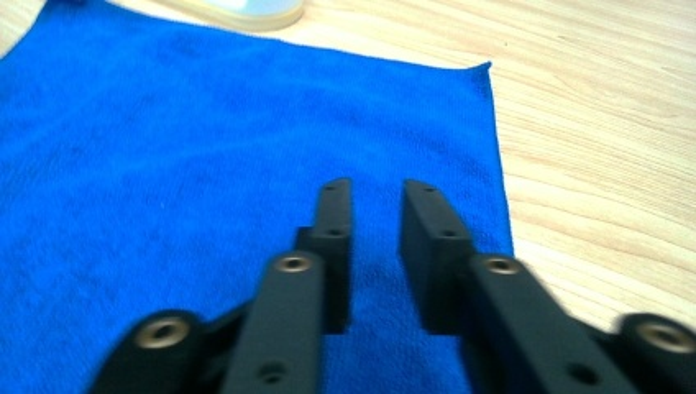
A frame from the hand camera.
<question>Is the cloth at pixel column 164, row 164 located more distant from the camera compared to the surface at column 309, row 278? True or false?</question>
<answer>true</answer>
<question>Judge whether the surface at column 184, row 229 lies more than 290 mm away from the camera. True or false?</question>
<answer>false</answer>
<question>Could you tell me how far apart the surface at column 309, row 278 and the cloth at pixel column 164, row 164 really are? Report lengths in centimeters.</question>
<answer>13.5 cm</answer>
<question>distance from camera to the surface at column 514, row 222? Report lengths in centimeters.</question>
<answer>17.1 cm</answer>
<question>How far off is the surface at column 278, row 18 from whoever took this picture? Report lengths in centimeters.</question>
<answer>25.1 cm</answer>
